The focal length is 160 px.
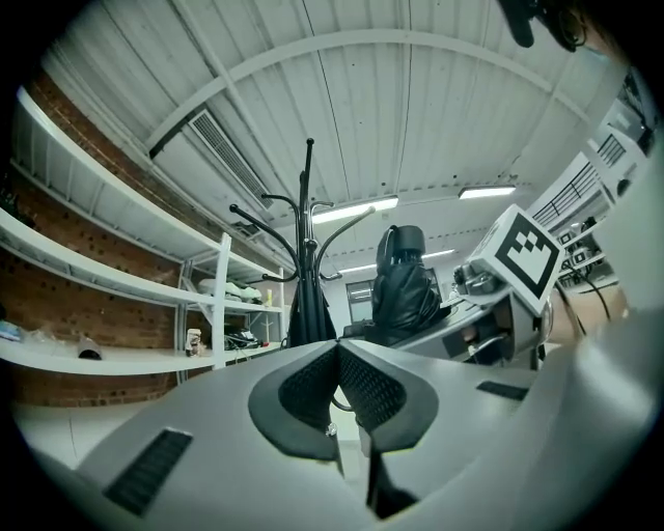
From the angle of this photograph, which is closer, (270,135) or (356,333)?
(270,135)

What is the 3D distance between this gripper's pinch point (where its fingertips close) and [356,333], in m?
2.28

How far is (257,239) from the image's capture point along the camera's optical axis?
224.1cm

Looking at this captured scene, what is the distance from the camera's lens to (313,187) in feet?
6.35

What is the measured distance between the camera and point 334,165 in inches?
65.42

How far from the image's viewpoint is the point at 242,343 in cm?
121.5

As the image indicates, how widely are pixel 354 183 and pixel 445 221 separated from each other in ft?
7.97

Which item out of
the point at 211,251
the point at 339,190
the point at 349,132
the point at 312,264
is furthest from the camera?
the point at 339,190

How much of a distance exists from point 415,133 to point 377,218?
159.5 cm

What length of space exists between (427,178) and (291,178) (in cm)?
188.9

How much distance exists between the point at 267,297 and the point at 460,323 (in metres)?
1.99

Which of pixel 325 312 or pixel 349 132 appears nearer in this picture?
pixel 325 312

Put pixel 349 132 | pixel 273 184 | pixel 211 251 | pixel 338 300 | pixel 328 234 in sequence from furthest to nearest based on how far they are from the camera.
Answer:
pixel 338 300 → pixel 328 234 → pixel 273 184 → pixel 349 132 → pixel 211 251

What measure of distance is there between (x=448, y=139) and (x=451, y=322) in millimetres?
2282

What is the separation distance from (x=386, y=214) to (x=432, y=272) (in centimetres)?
388.1

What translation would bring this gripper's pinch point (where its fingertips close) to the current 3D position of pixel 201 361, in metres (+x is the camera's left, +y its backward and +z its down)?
(0.855, -0.615, 0.570)

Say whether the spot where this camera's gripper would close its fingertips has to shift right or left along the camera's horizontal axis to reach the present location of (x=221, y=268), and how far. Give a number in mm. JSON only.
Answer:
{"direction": "left", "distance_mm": 908}

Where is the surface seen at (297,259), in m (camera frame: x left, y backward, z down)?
(0.093, -0.385, -0.011)

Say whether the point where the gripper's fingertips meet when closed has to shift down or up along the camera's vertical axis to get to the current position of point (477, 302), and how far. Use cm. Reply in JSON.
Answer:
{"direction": "up", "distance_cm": 2.1}

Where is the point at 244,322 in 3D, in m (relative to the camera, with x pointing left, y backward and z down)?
(1.283, -1.978, 0.827)

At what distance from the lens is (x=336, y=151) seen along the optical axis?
149.3cm

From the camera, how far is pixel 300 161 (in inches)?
61.03

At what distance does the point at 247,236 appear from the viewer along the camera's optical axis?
2.16 metres

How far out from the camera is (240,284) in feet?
6.55

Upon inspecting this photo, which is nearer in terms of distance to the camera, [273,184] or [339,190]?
[273,184]

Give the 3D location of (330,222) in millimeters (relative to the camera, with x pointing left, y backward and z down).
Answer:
(74, -2745, -746)

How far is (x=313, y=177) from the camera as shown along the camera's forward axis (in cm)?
179.6
